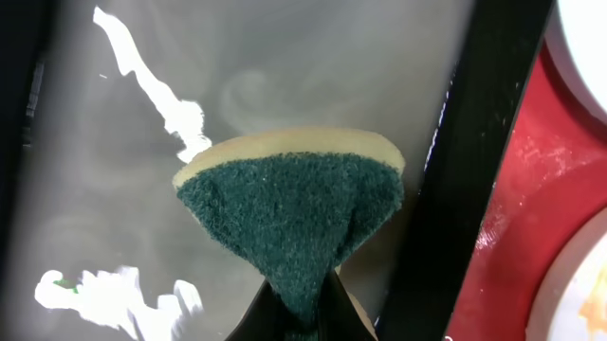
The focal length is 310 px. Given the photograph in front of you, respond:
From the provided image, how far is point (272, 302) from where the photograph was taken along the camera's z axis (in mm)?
69

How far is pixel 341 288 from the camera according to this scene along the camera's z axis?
0.076 m

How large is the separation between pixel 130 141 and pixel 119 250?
5.0cm

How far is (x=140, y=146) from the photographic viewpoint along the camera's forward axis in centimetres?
13.5

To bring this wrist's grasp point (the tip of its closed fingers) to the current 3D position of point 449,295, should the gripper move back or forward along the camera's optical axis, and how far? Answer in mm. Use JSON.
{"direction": "forward", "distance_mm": 20}

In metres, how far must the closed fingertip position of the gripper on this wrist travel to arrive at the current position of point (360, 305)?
0.069

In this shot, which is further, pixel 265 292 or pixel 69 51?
pixel 69 51

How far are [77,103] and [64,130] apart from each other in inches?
0.51

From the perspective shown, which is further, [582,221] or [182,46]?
[582,221]

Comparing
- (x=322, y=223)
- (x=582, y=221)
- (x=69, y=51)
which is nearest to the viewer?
(x=322, y=223)

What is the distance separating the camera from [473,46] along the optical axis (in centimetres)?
13.6

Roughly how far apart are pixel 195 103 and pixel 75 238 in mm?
82

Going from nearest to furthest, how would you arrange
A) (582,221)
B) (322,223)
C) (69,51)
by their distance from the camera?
(322,223) < (69,51) < (582,221)

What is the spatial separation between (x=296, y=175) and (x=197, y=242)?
0.312 ft

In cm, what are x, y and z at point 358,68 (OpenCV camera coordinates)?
(2.5, -4.6, 13.9)

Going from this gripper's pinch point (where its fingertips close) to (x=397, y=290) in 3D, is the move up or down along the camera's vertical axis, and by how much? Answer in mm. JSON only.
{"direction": "down", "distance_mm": 23}

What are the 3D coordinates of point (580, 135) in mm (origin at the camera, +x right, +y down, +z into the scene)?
(137, -17, 150)

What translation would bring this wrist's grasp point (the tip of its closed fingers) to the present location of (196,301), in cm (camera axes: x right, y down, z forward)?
(-5.0, 2.8, 4.9)

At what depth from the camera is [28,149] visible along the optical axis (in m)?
0.130

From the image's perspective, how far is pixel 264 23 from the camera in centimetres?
13.4

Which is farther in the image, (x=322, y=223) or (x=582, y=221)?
(x=582, y=221)

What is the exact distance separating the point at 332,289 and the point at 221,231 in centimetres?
3.0

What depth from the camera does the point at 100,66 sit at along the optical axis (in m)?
0.130

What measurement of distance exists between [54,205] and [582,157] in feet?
0.823

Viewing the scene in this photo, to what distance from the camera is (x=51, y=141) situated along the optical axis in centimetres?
13.2

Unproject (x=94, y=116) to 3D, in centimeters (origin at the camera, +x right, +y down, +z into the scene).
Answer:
(-9.1, -2.4, 13.2)

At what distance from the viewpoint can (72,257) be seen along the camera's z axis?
13.8cm
